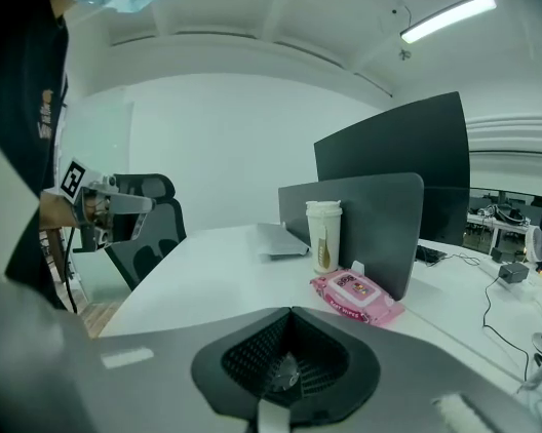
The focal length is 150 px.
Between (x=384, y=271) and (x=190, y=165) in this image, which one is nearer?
(x=384, y=271)

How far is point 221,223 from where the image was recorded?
5.416 ft

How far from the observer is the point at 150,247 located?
67.1cm

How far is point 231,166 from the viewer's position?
1.646 metres

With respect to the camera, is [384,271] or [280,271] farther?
[280,271]

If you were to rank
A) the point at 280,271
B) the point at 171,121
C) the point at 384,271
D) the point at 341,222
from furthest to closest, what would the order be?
the point at 171,121
the point at 280,271
the point at 341,222
the point at 384,271

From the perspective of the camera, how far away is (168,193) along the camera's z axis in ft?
2.623

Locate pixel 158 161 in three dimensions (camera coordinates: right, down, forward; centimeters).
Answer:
(-120.5, -59.8, 147.5)

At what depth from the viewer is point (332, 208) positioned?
13.04 inches

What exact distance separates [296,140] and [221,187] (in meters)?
1.033

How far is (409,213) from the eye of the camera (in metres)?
0.191

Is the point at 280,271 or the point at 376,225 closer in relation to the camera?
the point at 376,225

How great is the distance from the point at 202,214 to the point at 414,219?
1713 mm

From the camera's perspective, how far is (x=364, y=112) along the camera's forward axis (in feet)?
6.508

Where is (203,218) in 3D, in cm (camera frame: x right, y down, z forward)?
(-71.6, 0.9, 161.3)

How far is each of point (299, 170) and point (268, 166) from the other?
0.370 m

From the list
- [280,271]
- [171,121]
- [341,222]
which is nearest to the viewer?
[341,222]

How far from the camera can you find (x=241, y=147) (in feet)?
5.434

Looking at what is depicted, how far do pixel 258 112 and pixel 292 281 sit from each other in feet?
6.303

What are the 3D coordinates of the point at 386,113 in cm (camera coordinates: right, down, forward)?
(31.0, -30.2, 32.4)

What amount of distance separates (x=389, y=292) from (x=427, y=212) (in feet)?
0.740

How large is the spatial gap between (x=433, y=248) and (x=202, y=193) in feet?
6.044

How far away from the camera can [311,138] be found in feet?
5.958
